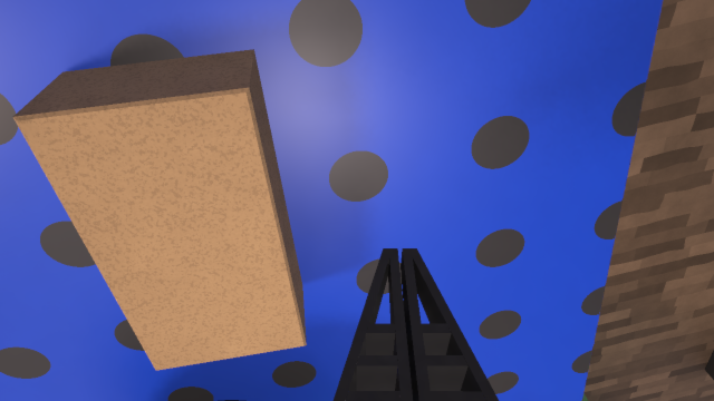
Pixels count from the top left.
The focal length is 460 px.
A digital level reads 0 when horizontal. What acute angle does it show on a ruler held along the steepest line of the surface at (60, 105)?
~90 deg.
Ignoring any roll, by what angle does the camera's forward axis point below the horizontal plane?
~54 deg.
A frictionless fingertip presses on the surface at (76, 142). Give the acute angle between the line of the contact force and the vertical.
~0 deg.
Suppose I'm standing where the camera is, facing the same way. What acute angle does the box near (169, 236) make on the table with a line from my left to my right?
~86 deg.
